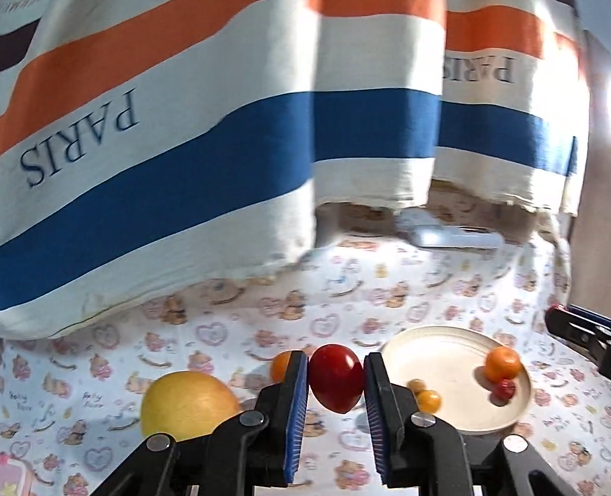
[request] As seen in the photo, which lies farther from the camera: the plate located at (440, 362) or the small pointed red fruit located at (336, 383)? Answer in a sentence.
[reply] That would be the plate.
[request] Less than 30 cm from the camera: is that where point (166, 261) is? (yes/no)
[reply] Yes.
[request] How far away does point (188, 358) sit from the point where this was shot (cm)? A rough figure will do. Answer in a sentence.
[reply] The camera is 33 cm from point (188, 358).
